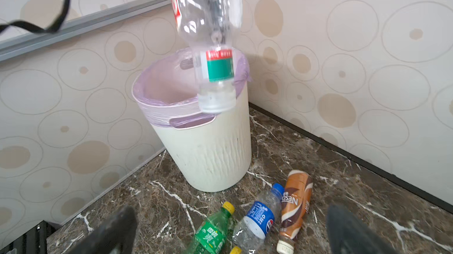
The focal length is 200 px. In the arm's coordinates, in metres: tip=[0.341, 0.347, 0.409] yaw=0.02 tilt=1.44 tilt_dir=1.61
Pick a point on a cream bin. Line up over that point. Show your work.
Cream bin: at (208, 154)
Going straight down, the gripper lands: below the picture
Error right in the picture ~ -0.084 m
Error up in the picture ~ 0.251 m
Picture right, in the arm's axes = (cos(yaw), sin(yaw)) = (cos(0.02), sin(0.02)) = (1.000, 0.020)
Picture up, in the arm's axes = (-sin(yaw), cos(yaw)) = (-0.020, 1.000)
Move = error right * picture right + error up * picture up = -0.084 * (1.000, 0.020) + 0.251 * (-0.020, 1.000) = (-0.089, 0.249) m
Goal = tip + move = (0.341, 0.347) + (-0.089, 0.249) = (0.252, 0.596) m
Length of the move = sqrt((-0.089)**2 + 0.249**2) = 0.264 m
Lined up before the move (within 0.02 m)? 0.264 >= 0.02, so no
